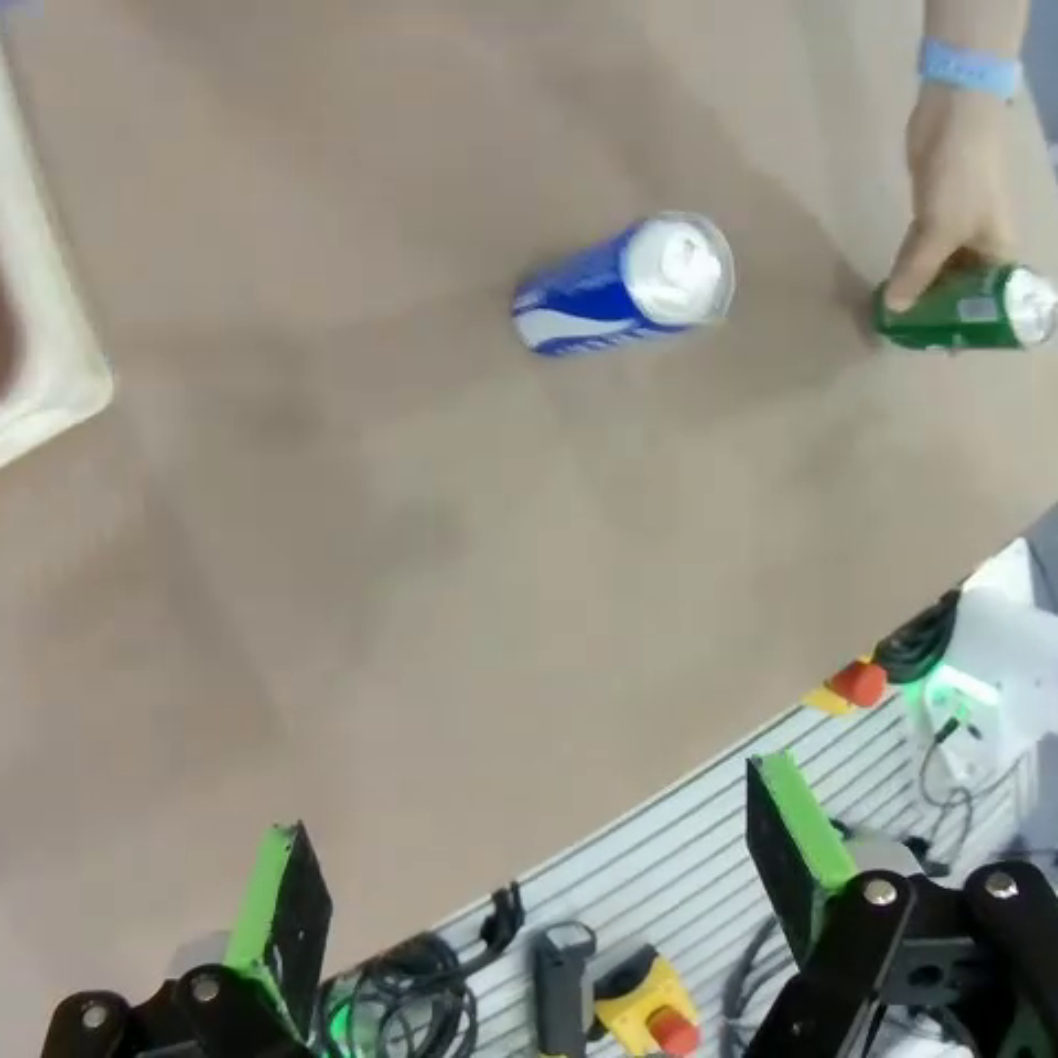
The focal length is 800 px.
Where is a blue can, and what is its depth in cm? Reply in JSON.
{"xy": [627, 287], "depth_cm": 31.6}
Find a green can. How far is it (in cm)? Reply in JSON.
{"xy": [966, 307], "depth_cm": 41.9}
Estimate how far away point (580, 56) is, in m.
0.417
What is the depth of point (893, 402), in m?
0.542
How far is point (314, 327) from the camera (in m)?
0.385
